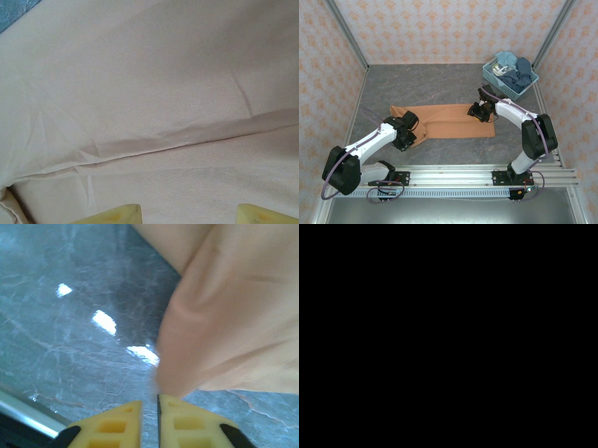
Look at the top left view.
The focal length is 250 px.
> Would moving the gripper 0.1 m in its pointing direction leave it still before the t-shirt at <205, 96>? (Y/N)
N.
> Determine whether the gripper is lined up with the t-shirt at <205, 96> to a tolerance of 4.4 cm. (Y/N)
Y.
